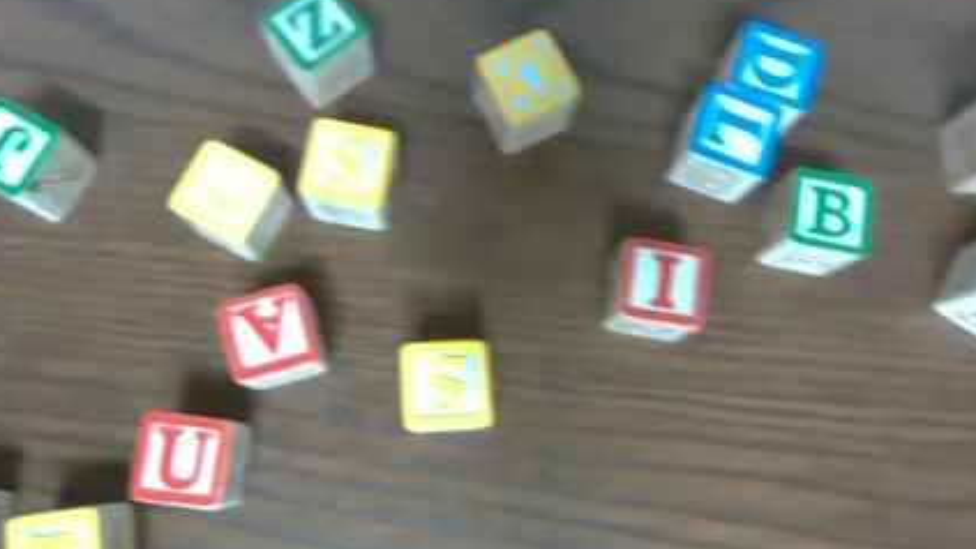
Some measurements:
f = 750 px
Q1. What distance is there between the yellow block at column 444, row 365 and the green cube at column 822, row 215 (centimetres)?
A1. It's about 15.0 centimetres.

